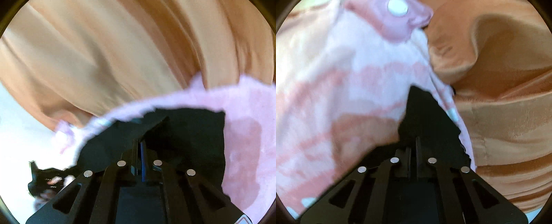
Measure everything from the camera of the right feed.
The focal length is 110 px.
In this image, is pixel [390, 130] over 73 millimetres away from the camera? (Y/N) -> Y.
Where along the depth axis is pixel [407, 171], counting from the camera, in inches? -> 2.8 inches or so.
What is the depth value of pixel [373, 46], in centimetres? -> 18.8 centimetres, roughly.
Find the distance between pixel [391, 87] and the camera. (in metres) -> Pixel [391, 87] sits about 0.197 metres away.
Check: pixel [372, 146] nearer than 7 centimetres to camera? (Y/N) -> N.
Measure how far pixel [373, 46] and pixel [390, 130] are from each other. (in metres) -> I get 0.182 metres.
